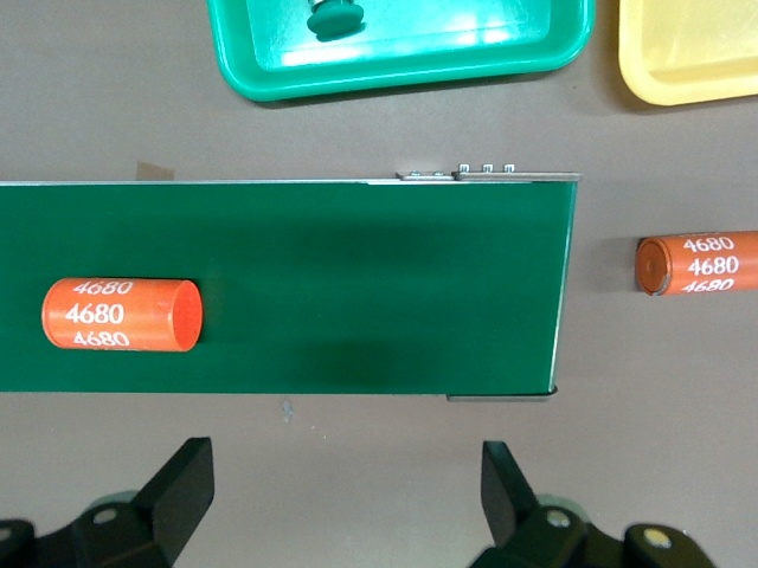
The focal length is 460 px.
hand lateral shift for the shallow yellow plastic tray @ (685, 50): 0.227m to the right
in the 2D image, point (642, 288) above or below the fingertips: above
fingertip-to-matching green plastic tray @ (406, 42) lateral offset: 0.030m to the right
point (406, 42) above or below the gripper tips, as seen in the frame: above
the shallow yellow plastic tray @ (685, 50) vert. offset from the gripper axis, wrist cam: 0.207m up
